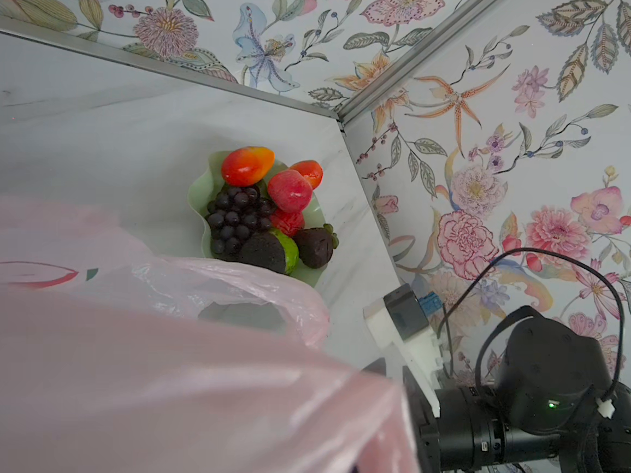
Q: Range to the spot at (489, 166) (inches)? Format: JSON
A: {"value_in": 29.0}
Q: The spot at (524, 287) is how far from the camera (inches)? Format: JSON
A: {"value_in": 28.0}
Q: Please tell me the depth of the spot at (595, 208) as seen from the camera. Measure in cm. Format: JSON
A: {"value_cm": 60.6}
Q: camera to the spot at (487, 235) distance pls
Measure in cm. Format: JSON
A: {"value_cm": 75.5}
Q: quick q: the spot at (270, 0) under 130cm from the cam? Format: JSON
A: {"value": true}
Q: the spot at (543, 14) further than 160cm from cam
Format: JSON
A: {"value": false}
